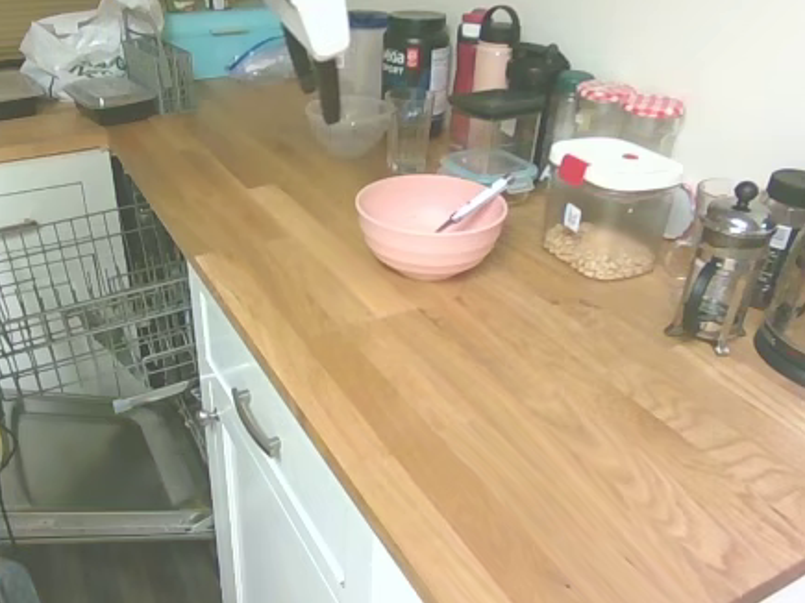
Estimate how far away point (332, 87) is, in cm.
77.7
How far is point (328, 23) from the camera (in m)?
0.687
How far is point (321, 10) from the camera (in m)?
0.680
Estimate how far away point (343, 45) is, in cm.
70.4
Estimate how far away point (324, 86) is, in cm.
77.2
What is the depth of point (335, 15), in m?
0.686
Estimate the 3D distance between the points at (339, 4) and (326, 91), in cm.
11.3
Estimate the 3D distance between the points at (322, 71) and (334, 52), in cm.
5.2
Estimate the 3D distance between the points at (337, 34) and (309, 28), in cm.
2.9
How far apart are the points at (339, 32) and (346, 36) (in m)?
0.009
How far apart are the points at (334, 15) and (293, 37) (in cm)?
15.3
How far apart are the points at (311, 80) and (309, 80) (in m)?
0.002
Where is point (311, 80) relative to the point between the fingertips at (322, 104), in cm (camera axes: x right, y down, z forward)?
-1.4, -3.5, 2.2
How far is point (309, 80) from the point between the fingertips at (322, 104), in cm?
4.3
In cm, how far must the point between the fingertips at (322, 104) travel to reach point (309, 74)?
4.6
